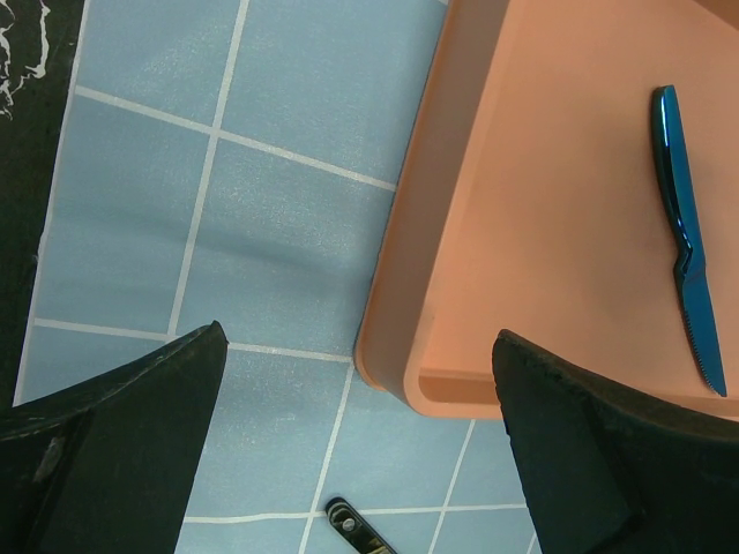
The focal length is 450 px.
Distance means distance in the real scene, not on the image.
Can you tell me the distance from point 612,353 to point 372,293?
154mm

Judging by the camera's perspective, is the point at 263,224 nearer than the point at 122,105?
No

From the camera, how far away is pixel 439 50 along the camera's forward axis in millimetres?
186

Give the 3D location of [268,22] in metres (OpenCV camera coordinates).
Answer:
(-0.034, -0.096, 0.166)

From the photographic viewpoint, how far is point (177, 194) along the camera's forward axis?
0.167m

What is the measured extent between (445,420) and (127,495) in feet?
0.593

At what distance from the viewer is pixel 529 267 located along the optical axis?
22.1 cm

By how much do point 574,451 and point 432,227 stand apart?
3.98 inches

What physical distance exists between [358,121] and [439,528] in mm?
224

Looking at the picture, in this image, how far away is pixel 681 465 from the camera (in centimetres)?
6.1

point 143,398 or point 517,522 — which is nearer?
point 143,398

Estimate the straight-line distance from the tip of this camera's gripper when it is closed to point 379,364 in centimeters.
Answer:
5.0

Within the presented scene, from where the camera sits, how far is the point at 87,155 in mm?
154

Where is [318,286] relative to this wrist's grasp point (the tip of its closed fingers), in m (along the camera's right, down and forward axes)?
(-0.017, -0.016, 0.047)

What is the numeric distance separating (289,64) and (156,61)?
0.155ft

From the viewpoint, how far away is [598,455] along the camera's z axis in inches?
3.23

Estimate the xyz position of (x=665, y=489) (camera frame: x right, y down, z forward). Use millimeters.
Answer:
(44, 30, 64)

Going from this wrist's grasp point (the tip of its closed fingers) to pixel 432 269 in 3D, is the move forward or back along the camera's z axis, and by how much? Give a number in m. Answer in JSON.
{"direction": "forward", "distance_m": 0.023}

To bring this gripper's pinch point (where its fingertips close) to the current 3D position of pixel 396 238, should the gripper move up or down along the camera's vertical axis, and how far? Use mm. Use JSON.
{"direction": "up", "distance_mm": 37}

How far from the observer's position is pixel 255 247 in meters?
0.183

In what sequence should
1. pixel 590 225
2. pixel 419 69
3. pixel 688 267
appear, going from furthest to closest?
pixel 688 267 > pixel 590 225 > pixel 419 69

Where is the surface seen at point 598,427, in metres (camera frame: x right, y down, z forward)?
(0.043, 0.027, 0.082)

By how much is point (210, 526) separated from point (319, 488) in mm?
52

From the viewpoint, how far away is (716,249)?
10.80 inches

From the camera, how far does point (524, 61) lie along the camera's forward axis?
0.195m

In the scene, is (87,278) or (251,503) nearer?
(87,278)

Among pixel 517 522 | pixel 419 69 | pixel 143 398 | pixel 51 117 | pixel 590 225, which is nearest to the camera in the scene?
pixel 143 398
